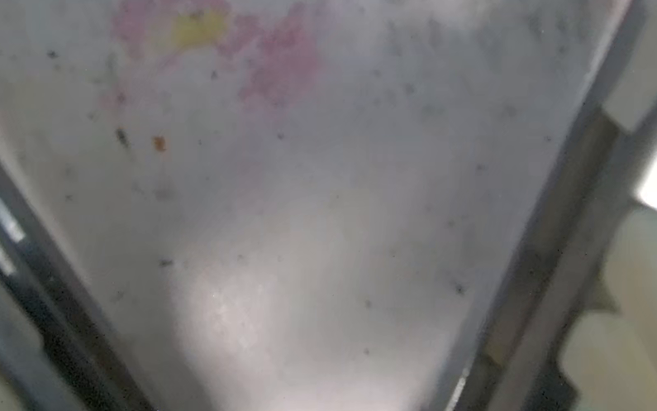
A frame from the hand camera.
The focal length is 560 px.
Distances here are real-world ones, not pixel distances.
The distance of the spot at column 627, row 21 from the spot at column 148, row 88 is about 6.2 cm.
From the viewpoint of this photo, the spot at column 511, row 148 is 8.0 cm away.
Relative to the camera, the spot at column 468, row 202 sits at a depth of 8.3 cm.
